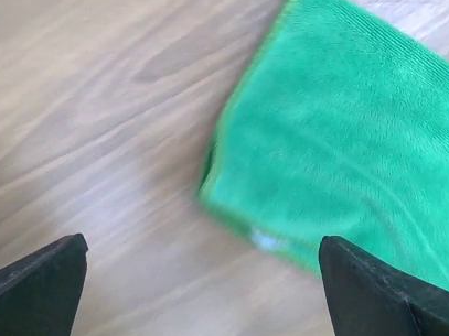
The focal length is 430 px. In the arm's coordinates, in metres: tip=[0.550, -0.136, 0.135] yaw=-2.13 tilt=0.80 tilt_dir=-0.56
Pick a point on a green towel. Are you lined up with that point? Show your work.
Green towel: at (354, 136)
Where the gripper would land if it went straight down: (210, 205)
Offset right in the picture ≈ 0.085 m
Offset up in the picture ≈ 0.041 m
Picture right, in the arm's axes = (cos(yaw), sin(yaw)) = (cos(-2.13), sin(-2.13)) = (-0.531, -0.848)
Picture up, in the arm's axes = (-sin(yaw), cos(yaw)) = (0.848, -0.531)
Move = offset right * picture right + offset up * picture up = 0.085 * (-0.531, -0.848) + 0.041 * (0.848, -0.531) = (-0.010, -0.094) m
Target = tip + move = (0.550, -0.136) + (-0.010, -0.094) = (0.540, -0.230) m
Length of the move = sqrt((-0.010)^2 + (-0.094)^2) = 0.095 m
Lined up (within 0.02 m)? 0.095 >= 0.02, so no
